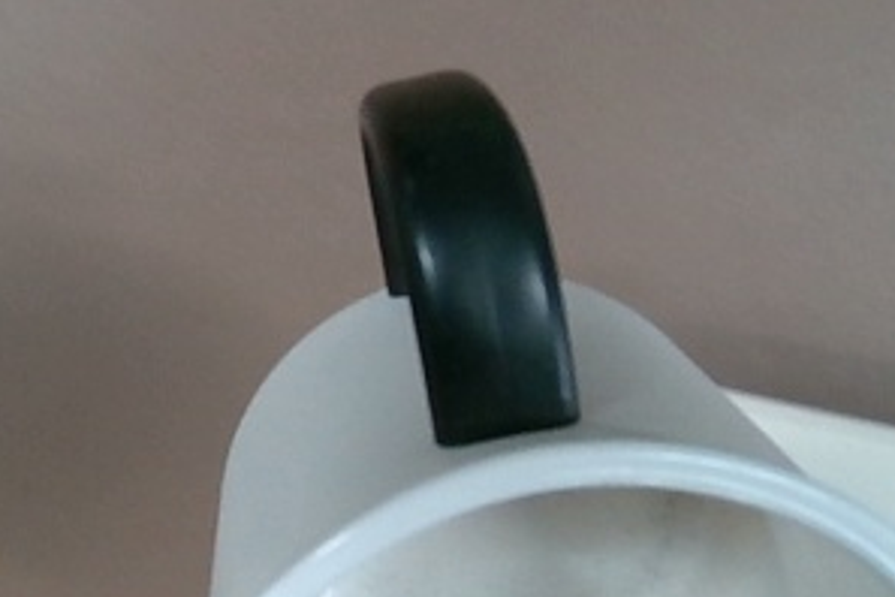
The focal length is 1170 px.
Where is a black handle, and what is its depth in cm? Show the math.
Location: (453, 188)
Edges: (431, 77), (503, 435)
Span in pixels = √((503 - 431)² + (435 - 77)²) = 365 px
Physical span ≈ 4.2 cm
Distance = focal length × physical span / span in pixels = 1170 × 4.2 / 365 = 13.5 cm
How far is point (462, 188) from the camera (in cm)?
12.6
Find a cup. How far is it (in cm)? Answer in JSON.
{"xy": [540, 574], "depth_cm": 20.8}
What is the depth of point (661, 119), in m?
0.40
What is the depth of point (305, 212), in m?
0.41
